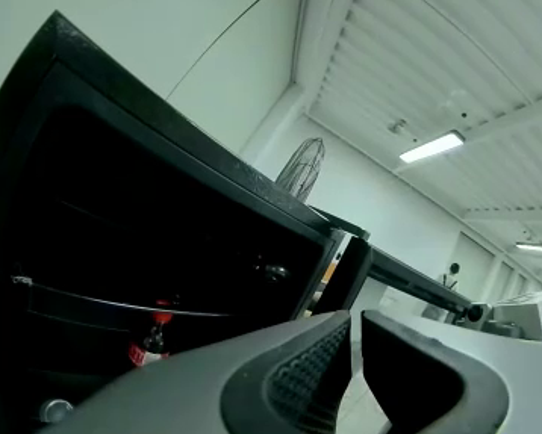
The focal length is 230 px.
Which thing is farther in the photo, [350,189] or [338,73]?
[350,189]

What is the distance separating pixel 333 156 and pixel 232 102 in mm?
2301

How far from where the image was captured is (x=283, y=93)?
262.2cm

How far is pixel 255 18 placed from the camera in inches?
45.82

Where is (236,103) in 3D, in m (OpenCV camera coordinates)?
(-0.312, -0.900, 1.784)

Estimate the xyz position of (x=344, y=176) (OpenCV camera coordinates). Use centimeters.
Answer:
(117.5, -67.5, 356.1)

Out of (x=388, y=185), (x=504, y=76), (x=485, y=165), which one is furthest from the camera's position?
(x=388, y=185)

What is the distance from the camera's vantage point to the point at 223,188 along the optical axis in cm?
19.3

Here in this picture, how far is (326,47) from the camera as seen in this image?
1.931 metres

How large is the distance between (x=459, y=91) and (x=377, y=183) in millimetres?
2214

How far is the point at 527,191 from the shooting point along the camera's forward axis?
5.527 ft

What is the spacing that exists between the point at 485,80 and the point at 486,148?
3.246 feet

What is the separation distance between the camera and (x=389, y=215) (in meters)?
3.510

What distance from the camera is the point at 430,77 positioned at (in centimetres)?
153.5

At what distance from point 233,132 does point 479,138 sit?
2.414 meters

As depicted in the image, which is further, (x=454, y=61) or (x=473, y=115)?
(x=473, y=115)

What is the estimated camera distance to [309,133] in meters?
3.544

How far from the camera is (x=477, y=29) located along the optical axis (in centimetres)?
83.7

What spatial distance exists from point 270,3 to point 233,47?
37.7 centimetres

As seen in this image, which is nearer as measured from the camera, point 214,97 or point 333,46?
point 214,97

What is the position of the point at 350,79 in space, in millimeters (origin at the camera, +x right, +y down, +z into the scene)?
(864, -1680, 2356)

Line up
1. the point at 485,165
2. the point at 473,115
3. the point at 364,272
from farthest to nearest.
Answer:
the point at 485,165 > the point at 473,115 > the point at 364,272

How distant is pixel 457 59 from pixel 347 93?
1591 millimetres
